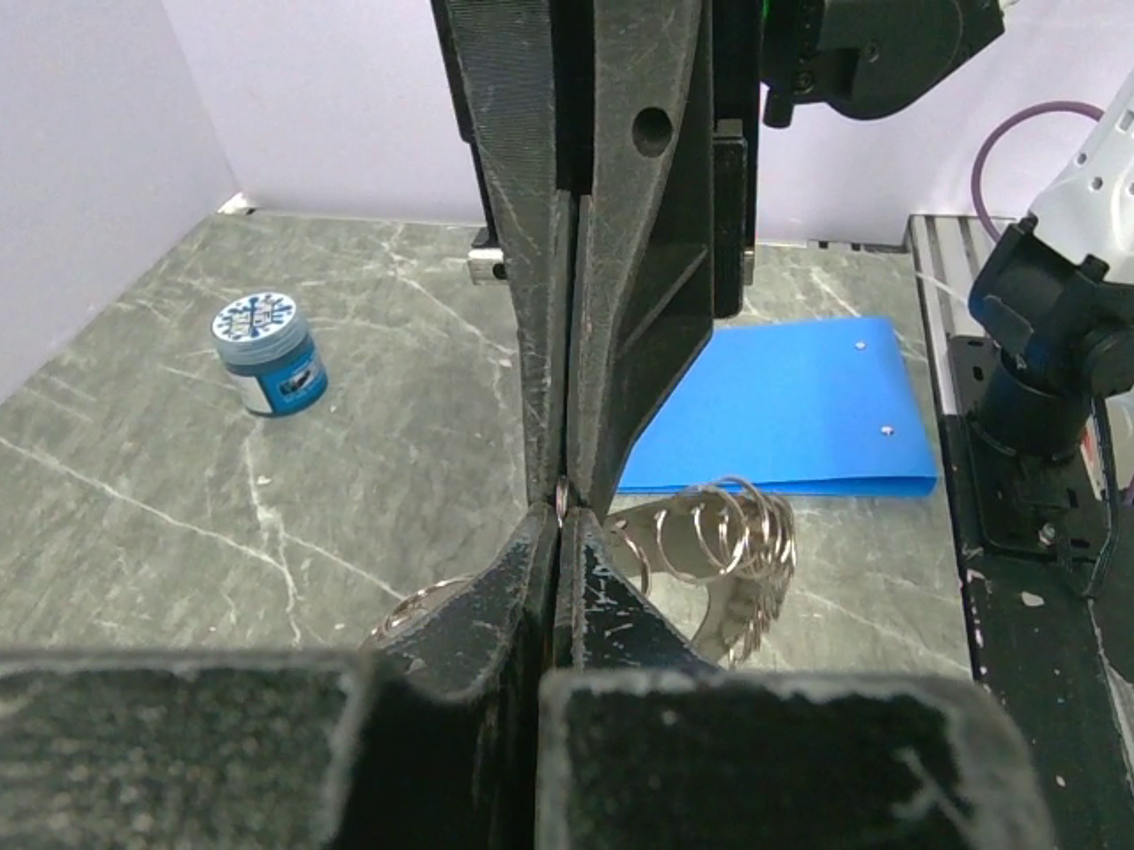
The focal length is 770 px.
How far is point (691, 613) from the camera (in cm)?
41.4
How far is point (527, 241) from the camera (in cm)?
15.6
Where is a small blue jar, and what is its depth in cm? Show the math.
Pixel: (263, 337)
Opposite edges: (244, 298), (295, 412)
Apparent span = √((295 − 244)² + (412 − 298)²) = 125 px
Physical span ≈ 8.9 cm
Distance = focal length × physical span / apparent span = 770 × 8.9 / 125 = 54.8 cm
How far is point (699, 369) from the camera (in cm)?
56.9
